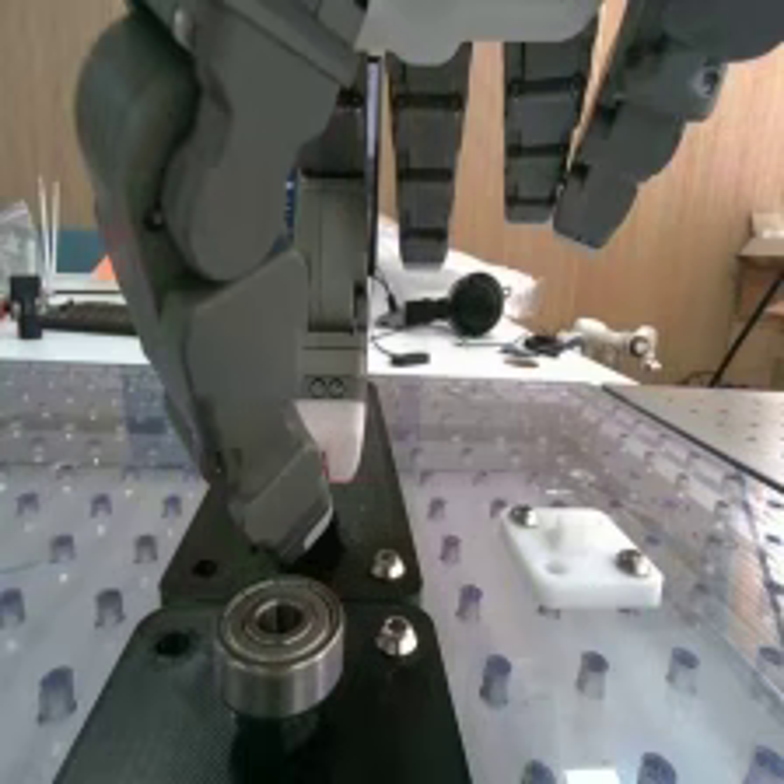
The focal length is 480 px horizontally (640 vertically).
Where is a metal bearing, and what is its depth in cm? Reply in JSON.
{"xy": [281, 645], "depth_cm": 8.1}
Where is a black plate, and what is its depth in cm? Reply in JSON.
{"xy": [418, 691], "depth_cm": 9.8}
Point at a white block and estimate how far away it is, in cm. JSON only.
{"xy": [582, 558], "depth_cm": 14.6}
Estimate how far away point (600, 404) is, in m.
0.33
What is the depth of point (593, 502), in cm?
19.8
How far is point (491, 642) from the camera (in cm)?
12.4
